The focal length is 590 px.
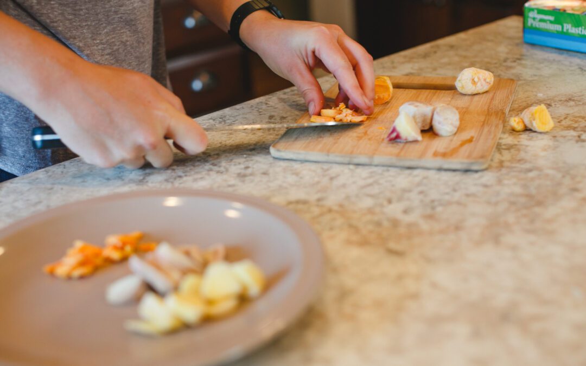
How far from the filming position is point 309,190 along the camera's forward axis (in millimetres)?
835

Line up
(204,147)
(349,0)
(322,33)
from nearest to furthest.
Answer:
(204,147)
(322,33)
(349,0)

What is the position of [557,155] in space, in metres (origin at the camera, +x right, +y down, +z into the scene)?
(0.38, -0.04, 0.86)

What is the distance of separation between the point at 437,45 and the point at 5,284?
1.18m

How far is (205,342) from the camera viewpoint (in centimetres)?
50

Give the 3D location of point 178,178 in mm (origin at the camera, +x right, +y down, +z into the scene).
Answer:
(-175, -7, 907)

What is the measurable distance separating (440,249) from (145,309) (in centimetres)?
32

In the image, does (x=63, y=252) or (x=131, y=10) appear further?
(x=131, y=10)

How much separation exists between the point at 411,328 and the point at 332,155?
40 cm

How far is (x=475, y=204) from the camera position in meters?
0.75

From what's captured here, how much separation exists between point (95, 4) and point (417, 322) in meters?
0.92

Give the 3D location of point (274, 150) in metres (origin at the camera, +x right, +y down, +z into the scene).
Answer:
(-0.03, -0.05, 0.93)

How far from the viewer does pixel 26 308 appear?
62 centimetres

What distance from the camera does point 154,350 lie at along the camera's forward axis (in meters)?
0.52

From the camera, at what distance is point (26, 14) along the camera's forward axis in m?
1.07

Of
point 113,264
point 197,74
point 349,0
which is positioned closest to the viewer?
point 113,264

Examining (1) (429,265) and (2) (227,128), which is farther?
(2) (227,128)

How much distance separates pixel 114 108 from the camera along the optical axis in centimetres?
81

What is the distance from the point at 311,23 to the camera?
109 cm

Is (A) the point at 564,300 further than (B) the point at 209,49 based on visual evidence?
No

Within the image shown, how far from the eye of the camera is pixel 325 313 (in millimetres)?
571

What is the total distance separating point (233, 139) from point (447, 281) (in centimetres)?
54

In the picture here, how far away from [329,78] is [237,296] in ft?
2.81
